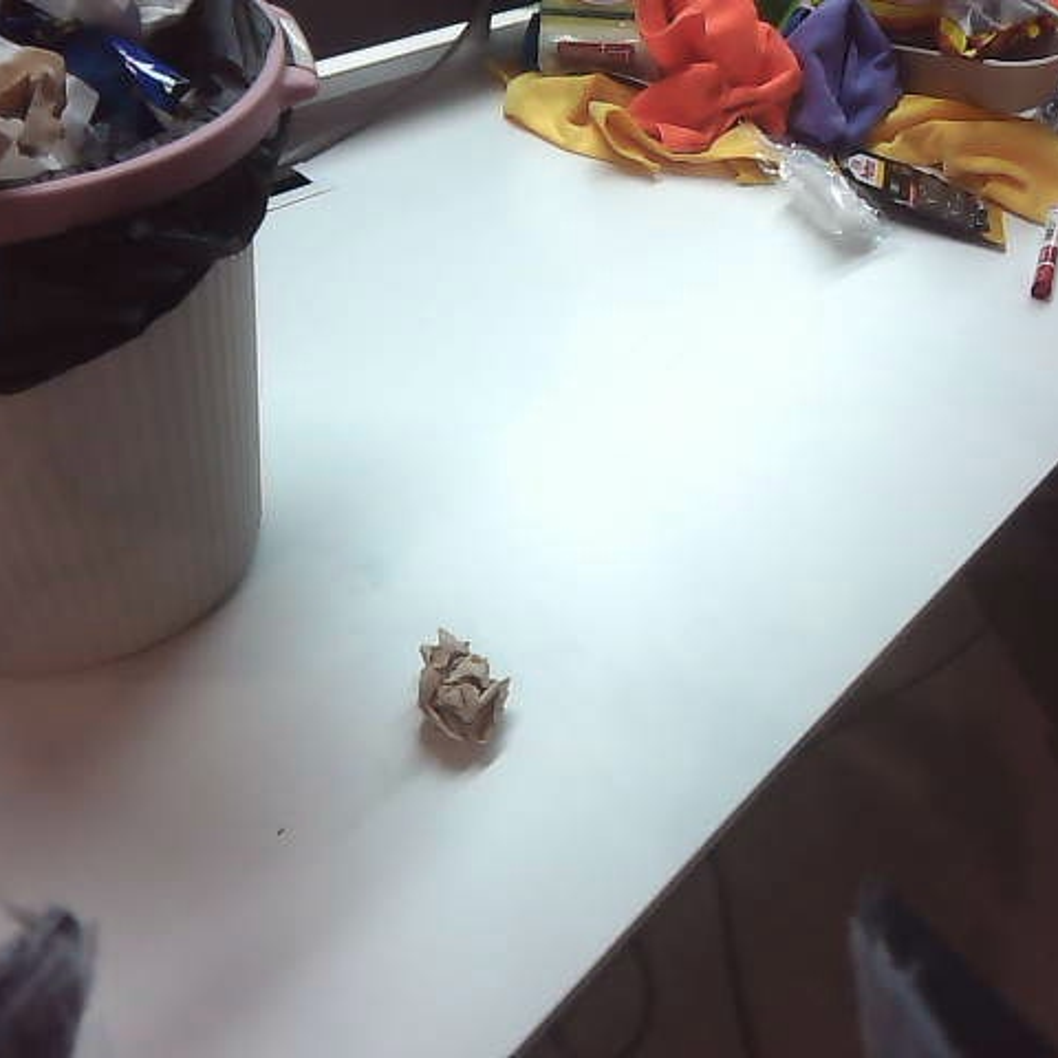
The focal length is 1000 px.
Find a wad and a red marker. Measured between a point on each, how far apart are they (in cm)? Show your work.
Wad: at (466, 691), depth ≈ 46.9 cm
Red marker: at (1048, 252), depth ≈ 85.2 cm
Gap across the image ≈ 55.3 cm
Depth gap = 85.2 − 46.9 = 38.3 cm
Total distance = √(gap across the image² + depth gap²) = √(55.3² + 38.3²) = 67.3 cm
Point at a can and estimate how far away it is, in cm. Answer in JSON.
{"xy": [82, 463], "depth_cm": 37.8}
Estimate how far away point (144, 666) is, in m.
0.483
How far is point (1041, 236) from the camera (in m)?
0.895
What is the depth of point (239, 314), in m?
0.404
